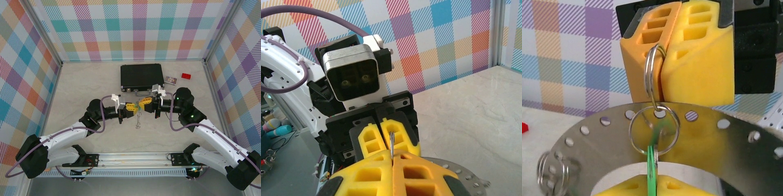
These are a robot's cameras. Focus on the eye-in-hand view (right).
Q1. Distance from the bright-green key at (652, 164) to point (769, 99)?
A1. about 27.9 in

Q2. How far does the bright-green key at (652, 164) lie from the point of view of this shot?
A2. about 2.9 in

Q3. Please determine whether point (603, 108) is closer to the camera than point (654, 124). (Y/N)
A3. N

Q4. Given point (723, 67) and point (778, 67), return the one farther from the camera.
A4. point (778, 67)

Q5. Point (602, 8) and point (666, 65): which one is nearer to the camera?
A5. point (666, 65)

Q6. Compute the depth of point (769, 99) in camera coordinates.
A6. about 26.5 in

Q7. Measure how far point (603, 108) and point (723, 67) are from each other.
A7. about 28.2 in

